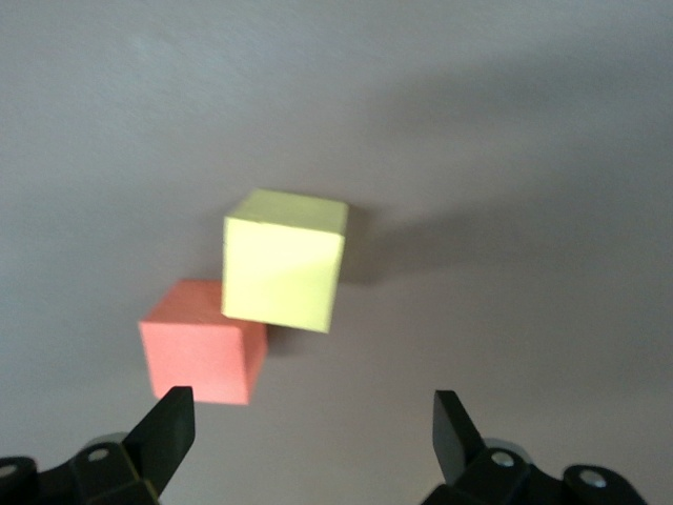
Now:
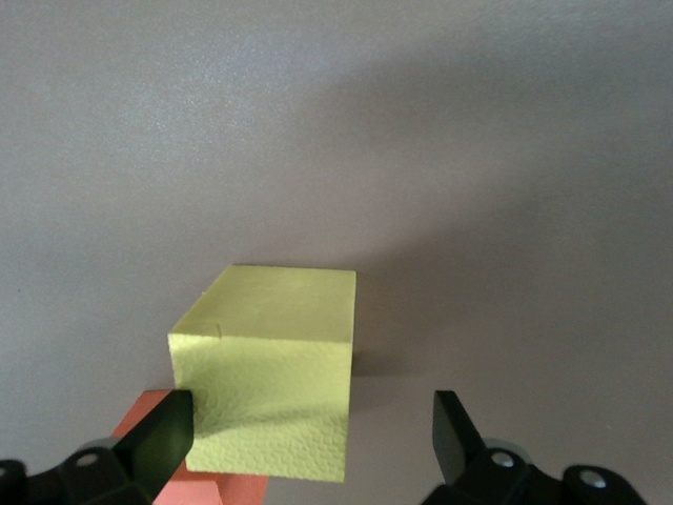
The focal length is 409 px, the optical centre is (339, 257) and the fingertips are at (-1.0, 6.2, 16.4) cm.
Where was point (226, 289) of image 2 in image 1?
[258, 200]
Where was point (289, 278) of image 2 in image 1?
[300, 199]
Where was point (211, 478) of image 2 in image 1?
[238, 324]
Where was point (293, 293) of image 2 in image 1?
[303, 207]
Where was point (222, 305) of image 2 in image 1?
[257, 208]
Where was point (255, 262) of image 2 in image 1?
[275, 188]
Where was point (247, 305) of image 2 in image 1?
[274, 210]
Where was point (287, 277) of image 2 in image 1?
[298, 199]
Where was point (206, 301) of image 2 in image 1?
[246, 205]
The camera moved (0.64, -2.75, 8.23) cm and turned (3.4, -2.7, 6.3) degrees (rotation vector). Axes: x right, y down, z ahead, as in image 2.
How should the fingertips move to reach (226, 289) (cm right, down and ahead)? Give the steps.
Same point in image 1: (258, 200)
Lens distortion: small
With the camera's turn undone = (258, 200) rotated by (-3.4, 2.7, -6.3) degrees = (274, 233)
Shift in y = 233 − 289 = -56 px
Pixels from centre = 233 − 257 = -24 px
Depth = (focal length × move down − pixels from centre × move ahead) ÷ shift = (409 × (-2.75) − (-24) × 8.23) ÷ (-56) = (-1124.75 − (-197.52)) ÷ (-56) = -927.23 ÷ (-56) = 16.6 cm
Right of the camera = (x − centre x) × depth ÷ focal length = (226 − 339) × 16.6 ÷ 409 = -4.6 cm
Down from the camera = (y − centre y) × depth ÷ focal length = (289 − 257) × 16.6 ÷ 409 = 1.3 cm
Offset = (right, down, depth) − fingertips = (-4.6, 1.3, 16.6) − (-1.0, 6.2, 16.4) = (-3.6, -4.9, 0.2) cm
Between the fingers? no
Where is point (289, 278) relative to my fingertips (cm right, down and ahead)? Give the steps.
Same point in image 1: (300, 199)
Lens distortion: small
With the camera's turn undone = (300, 199) rotated by (-3.4, 2.7, -6.3) degrees = (315, 227)
Shift in y = 227 − 278 = -51 px
Pixels from centre = 227 − 257 = -30 px
Depth = (focal length × move down − pixels from centre × move ahead) ÷ shift = (409 × (-2.75) − (-30) × 8.23) ÷ (-51) = (-1124.75 − (-246.9)) ÷ (-51) = -877.85 ÷ (-51) = 17.2 cm
Right of the camera = (x − centre x) × depth ÷ focal length = (289 − 339) × 17.2 ÷ 409 = -2.1 cm
Down from the camera = (y − centre y) × depth ÷ focal length = (278 − 257) × 17.2 ÷ 409 = 0.9 cm
Offset = (right, down, depth) − fingertips = (-2.1, 0.9, 17.2) − (-1.0, 6.2, 16.4) = (-1.1, -5.3, 0.8) cm
Between the fingers? no
